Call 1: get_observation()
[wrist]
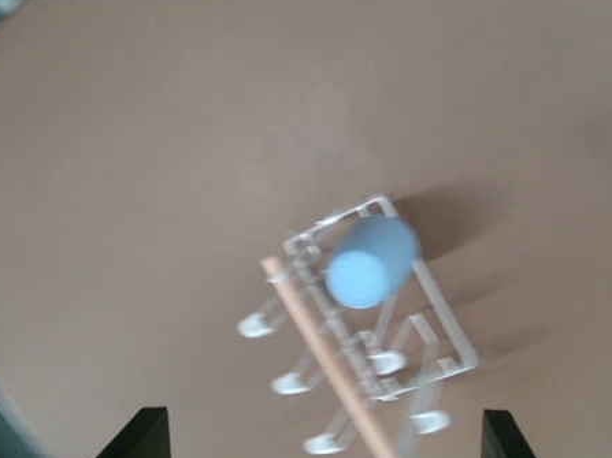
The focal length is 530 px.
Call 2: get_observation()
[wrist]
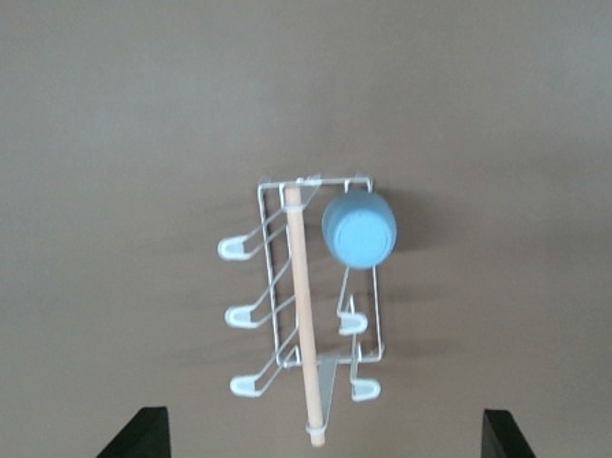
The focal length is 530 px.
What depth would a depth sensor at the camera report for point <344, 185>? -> 62.8 centimeters.
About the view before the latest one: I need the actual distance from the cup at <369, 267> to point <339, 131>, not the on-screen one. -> 20.0 centimeters.
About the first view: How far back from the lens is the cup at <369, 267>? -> 44.0 centimeters.
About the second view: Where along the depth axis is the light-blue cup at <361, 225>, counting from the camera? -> 47.2 centimeters.
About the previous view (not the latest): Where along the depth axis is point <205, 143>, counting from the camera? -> 64.5 centimeters.
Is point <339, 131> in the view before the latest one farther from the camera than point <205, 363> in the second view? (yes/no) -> No.
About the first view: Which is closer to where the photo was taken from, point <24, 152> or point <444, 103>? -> Point <444, 103>.
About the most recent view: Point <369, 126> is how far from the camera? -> 61.3 centimeters.
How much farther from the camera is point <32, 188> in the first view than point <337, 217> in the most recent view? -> 27.0 centimeters.
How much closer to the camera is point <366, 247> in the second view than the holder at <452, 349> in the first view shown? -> 13.6 centimeters.
